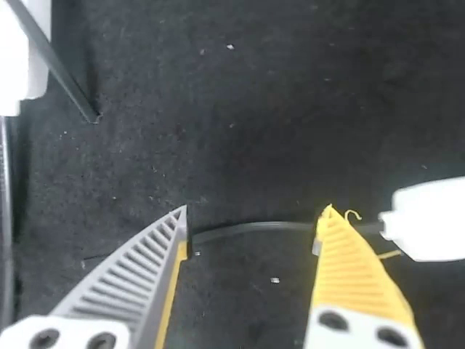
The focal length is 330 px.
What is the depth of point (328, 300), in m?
0.081
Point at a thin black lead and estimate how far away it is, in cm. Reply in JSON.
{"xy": [251, 227], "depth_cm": 14.9}
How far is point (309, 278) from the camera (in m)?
0.157
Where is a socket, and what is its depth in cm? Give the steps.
Position in the image: (429, 218)
Edge pixels: (421, 183), (421, 261)
Apparent span = 261 - 183 = 78 px
Actual span ≈ 3.3 cm
Depth = focal length · actual span / apparent span = 330 · 3.3 / 78 = 14.0 cm
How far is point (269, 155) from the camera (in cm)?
14.1
